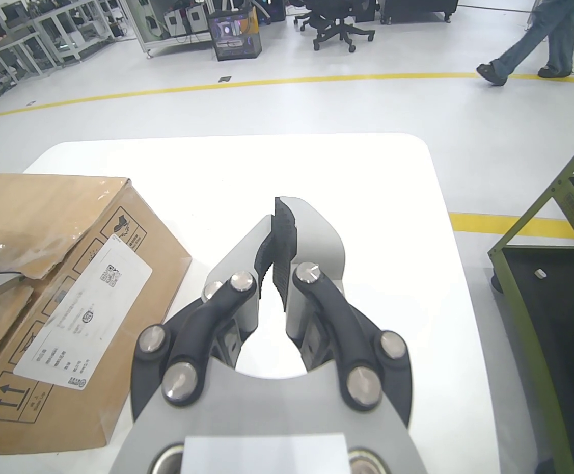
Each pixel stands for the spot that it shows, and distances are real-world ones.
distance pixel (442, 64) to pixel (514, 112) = 0.79 metres.
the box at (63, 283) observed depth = 0.19 metres.
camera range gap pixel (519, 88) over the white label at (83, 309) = 1.43 metres.
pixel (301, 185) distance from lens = 0.43 metres.
